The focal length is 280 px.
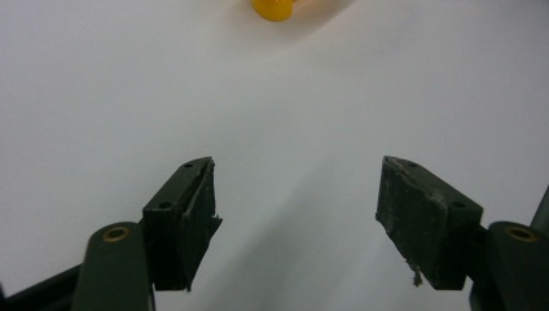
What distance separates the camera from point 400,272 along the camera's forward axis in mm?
136

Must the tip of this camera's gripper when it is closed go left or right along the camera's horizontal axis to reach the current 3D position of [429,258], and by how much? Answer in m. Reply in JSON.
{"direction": "right", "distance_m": 0.031}

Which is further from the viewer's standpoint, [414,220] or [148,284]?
[414,220]

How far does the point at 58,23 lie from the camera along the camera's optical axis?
23.5cm

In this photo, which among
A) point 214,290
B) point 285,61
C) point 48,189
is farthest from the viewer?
point 285,61

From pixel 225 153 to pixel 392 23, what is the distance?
18.4 cm

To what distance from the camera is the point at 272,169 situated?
16.5cm

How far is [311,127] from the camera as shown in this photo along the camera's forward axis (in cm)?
18.1

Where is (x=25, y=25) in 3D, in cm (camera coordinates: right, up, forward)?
(-20.8, 10.9, 23.3)

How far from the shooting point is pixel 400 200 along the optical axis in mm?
87

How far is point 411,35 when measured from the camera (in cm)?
23.0

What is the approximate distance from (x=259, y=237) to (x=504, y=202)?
0.452ft

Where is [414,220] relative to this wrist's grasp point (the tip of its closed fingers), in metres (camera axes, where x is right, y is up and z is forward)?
(0.030, -0.011, -0.034)

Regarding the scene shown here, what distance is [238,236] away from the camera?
5.68 inches

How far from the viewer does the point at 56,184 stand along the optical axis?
6.22 inches

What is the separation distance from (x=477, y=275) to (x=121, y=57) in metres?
0.245

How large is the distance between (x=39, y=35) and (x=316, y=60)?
0.736 feet

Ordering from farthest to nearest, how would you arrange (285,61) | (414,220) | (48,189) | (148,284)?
1. (285,61)
2. (48,189)
3. (414,220)
4. (148,284)

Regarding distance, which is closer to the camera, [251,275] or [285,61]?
[251,275]

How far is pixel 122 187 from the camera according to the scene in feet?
0.517

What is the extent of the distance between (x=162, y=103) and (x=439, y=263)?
0.179 meters

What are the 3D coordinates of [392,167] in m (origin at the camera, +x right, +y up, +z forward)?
(0.039, -0.004, 0.092)

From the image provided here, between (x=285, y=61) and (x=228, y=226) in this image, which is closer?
(x=228, y=226)

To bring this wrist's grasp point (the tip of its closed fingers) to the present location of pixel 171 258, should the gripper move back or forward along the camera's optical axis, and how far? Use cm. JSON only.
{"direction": "back", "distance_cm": 4.4}

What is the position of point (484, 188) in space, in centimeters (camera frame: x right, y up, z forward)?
(12.1, -1.9, 16.1)

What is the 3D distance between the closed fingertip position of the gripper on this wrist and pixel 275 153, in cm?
5.8

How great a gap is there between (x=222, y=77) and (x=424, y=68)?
0.151 m
